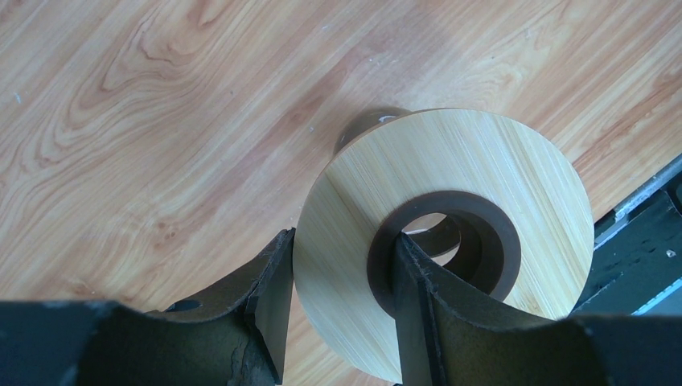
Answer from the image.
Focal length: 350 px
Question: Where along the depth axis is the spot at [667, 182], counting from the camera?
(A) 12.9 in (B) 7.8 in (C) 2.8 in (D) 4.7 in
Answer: (A) 12.9 in

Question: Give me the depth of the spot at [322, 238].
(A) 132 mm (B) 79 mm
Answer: (A) 132 mm

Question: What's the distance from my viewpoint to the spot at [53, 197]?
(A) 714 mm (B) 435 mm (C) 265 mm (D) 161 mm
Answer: (C) 265 mm

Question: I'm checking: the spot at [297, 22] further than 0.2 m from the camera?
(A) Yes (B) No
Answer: (A) Yes

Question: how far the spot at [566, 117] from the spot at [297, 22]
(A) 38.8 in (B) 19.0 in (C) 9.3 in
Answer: (C) 9.3 in

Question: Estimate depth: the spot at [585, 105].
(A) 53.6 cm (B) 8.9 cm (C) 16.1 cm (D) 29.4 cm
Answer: (D) 29.4 cm

